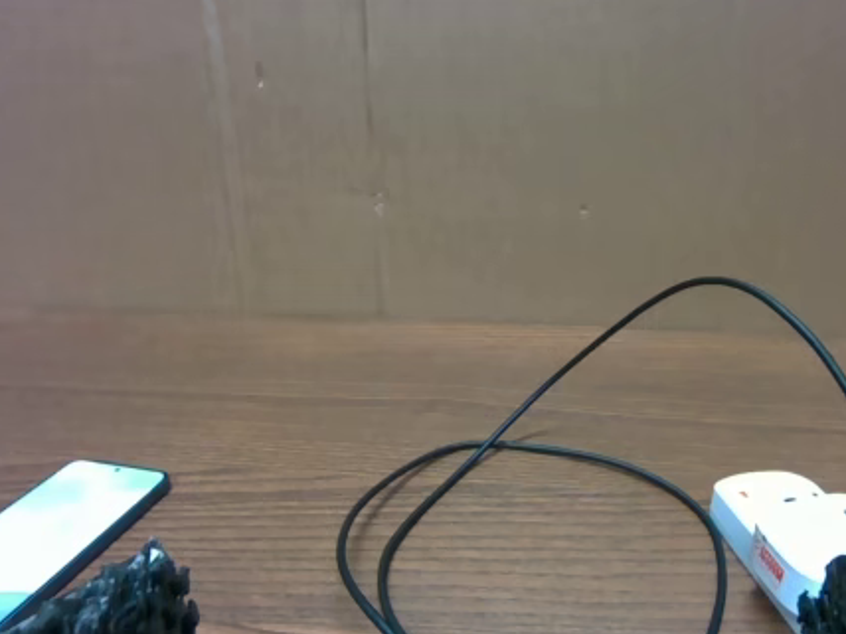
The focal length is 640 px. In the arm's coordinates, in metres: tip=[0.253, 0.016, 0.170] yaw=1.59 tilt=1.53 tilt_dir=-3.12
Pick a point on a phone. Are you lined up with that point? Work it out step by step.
Phone: pixel (22, 557)
Spot straight below the gripper: below the image
Error right in the image ≈ -0.260 m
Error up in the image ≈ 0.182 m
Image right, in the arm's axes = (cos(yaw), sin(yaw)) = (cos(1.59), sin(1.59)) = (-0.019, 1.000)
Image up, in the arm's axes = (-sin(yaw), cos(yaw)) = (-1.000, -0.019)
Move = error right × image right + error up × image up = -0.260 × (-0.019, 1.000) + 0.182 × (-1.000, -0.019) = (-0.177, -0.263) m
New position = tip + move = (0.253, 0.016) + (-0.177, -0.263) = (0.076, -0.247) m
Length of the move = √((-0.177)² + (-0.263)²) = 0.317 m
Lined up (within 0.02 m)? 0.317 ≥ 0.02, so no
